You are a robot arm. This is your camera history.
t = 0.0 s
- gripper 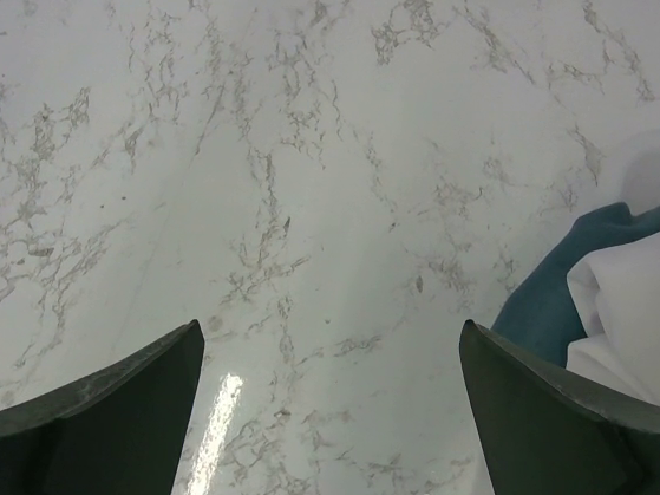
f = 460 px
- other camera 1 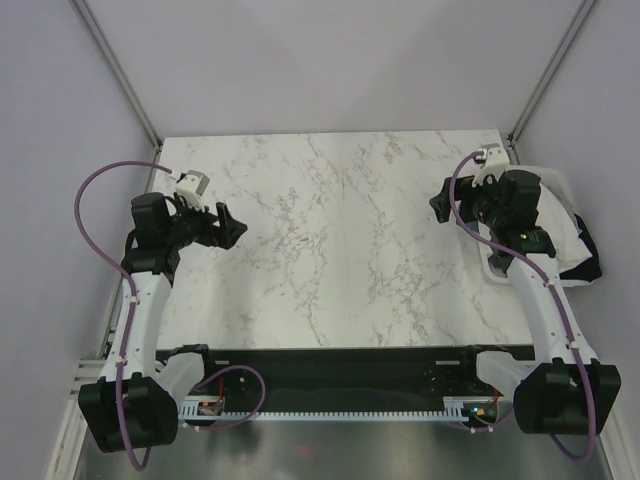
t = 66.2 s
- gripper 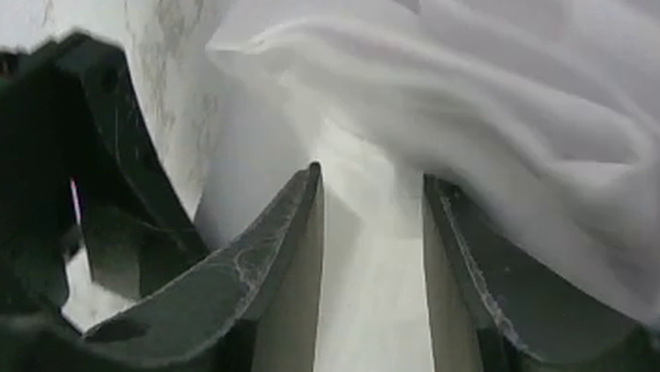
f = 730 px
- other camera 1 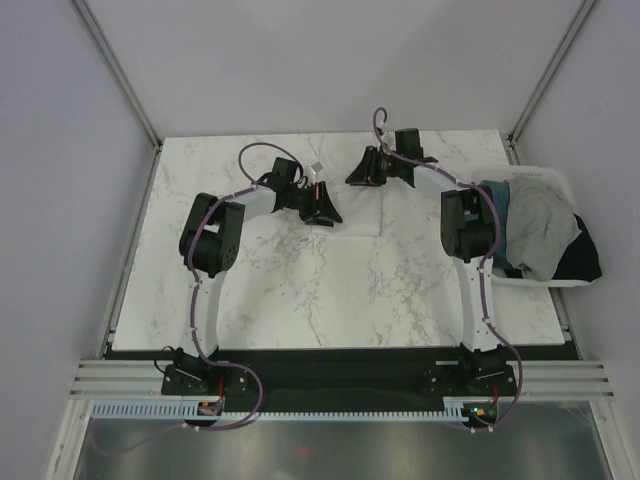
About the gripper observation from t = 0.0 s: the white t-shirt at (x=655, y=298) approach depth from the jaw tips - 1.1 inches
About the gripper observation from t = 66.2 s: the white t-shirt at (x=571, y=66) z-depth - 6.1 inches
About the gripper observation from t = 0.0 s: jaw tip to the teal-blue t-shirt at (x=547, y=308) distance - 5.8 inches
